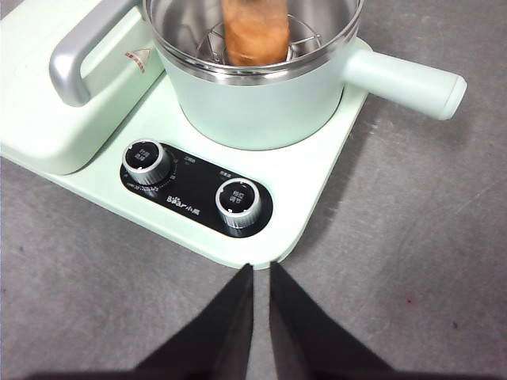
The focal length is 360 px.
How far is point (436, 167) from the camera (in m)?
0.348
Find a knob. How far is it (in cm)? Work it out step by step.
Position in the image: (146, 161)
Opposite edges: (133, 143), (161, 180)
Apparent size = sqrt((161 - 133)^2 + (180 - 143)^2) = 46 px
Actual size: about 3.7 cm
Distance = focal length * actual size / apparent size = 360 * 3.7 / 46 = 29.0 cm
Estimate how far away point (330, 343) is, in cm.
7.4
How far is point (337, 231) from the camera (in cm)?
32.5
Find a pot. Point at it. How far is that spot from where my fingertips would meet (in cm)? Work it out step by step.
Where the fingertips would meet: at (262, 274), depth: about 12.3 cm
Pot: at (259, 107), depth: about 25.3 cm
Forward = object depth - fingertip depth = 25.3 - 12.3 = 13.0 cm
Right of the fingertips: about -0.1 cm
Down from the fingertips: about -8.8 cm
Distance = sqrt(forward^2 + right^2 + down^2) = sqrt(13.0^2 + (-0.1)^2 + (-8.8)^2) = 15.7 cm
